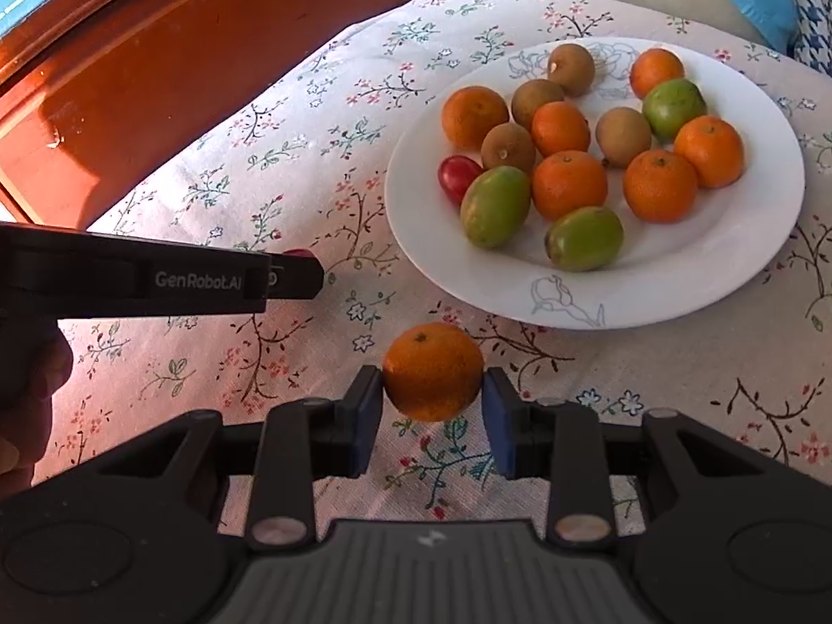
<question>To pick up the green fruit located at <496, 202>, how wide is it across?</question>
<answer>27 mm</answer>
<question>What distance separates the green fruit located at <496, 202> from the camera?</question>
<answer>204 mm</answer>
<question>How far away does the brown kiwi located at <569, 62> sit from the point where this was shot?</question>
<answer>258 mm</answer>
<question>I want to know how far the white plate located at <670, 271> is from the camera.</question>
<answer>180 mm</answer>
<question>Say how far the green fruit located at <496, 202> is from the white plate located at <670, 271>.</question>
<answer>73 mm</answer>
